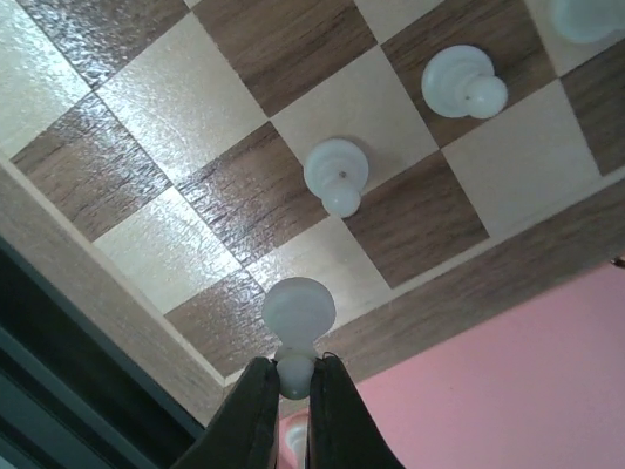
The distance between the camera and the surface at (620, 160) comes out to 0.12 m.
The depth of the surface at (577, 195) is 0.12 m.
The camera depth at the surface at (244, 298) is 0.13 m.
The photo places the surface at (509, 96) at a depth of 0.11 m.
